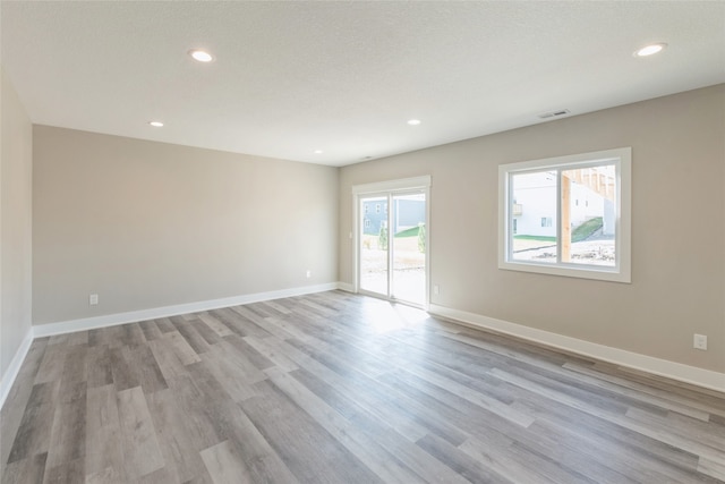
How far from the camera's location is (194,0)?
174cm

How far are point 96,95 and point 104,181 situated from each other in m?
1.73

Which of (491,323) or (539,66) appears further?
(491,323)

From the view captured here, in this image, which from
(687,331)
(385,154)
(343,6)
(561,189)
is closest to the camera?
(343,6)

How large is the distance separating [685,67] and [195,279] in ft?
19.7

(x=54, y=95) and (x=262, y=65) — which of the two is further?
(x=54, y=95)

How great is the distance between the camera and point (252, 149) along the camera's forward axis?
17.0ft

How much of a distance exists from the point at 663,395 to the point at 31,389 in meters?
5.22

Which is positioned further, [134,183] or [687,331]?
[134,183]

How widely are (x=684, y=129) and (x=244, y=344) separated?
190 inches

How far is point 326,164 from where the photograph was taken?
6590 mm

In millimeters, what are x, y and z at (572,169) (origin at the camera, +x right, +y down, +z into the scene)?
(2350, -811, 3645)

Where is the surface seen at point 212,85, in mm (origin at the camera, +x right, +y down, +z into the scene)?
(-1288, -1342, 2797)

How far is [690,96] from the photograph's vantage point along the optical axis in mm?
2848

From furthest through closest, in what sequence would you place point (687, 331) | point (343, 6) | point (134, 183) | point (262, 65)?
point (134, 183) > point (687, 331) > point (262, 65) > point (343, 6)

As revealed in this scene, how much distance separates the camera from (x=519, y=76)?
8.52 ft

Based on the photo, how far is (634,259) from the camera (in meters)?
3.15

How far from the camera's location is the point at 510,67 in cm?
245

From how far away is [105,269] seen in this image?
4.36 metres

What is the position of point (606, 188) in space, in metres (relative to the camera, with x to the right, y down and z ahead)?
(2.54, -0.55, 3.39)

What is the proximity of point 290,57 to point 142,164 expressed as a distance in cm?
346

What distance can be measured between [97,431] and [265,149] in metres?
4.08

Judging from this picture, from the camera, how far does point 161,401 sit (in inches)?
101
